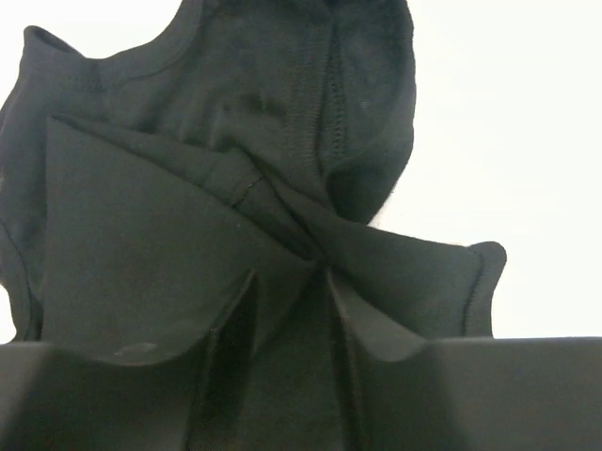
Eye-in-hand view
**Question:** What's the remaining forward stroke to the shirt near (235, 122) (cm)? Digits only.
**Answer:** 5.7

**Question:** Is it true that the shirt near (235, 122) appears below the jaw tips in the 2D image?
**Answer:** no

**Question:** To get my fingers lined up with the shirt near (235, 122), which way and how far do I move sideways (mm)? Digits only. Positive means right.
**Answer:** -24

